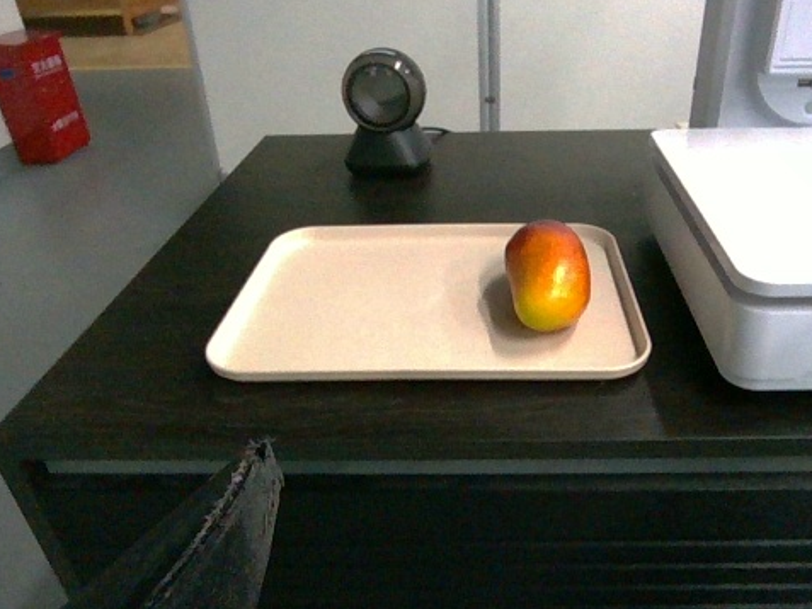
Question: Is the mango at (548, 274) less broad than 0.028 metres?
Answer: no

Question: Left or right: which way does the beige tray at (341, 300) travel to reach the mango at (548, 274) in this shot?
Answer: right

